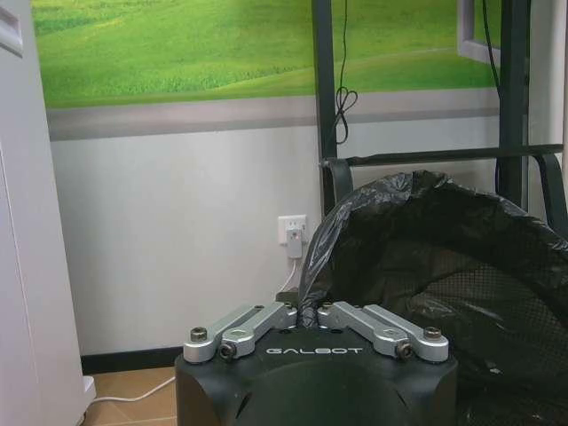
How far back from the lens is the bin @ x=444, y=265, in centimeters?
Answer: 27.6 cm
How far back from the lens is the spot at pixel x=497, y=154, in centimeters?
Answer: 75.1 cm
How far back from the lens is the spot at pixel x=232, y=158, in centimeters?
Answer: 99.5 cm
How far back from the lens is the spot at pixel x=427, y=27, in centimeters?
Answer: 99.5 cm
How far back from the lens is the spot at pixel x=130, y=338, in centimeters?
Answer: 103.6 cm
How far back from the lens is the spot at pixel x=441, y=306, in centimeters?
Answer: 27.2 cm
